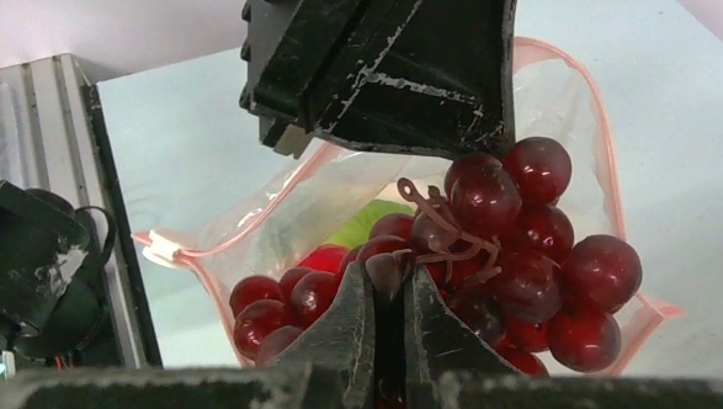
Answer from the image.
does pixel (381, 134) sit closer to the lens than pixel (309, 341) does
A: No B: Yes

A

Let me know the depth of pixel (21, 314).
A: 15.3 cm B: 7.6 cm C: 30.7 cm

C

Please give distance of pixel (352, 93) from pixel (381, 134). [centimeters]

2.0 cm.

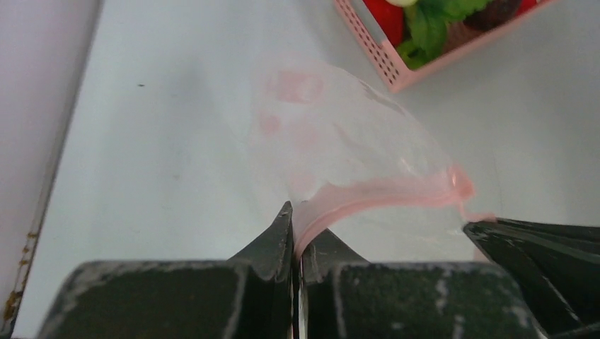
Let me know the depth of pixel (33, 318).
A: 40.1 cm B: 65.6 cm

A

Please give distance of pixel (427, 44) from pixel (253, 46).
A: 10.9 cm B: 16.8 cm C: 25.9 cm

C

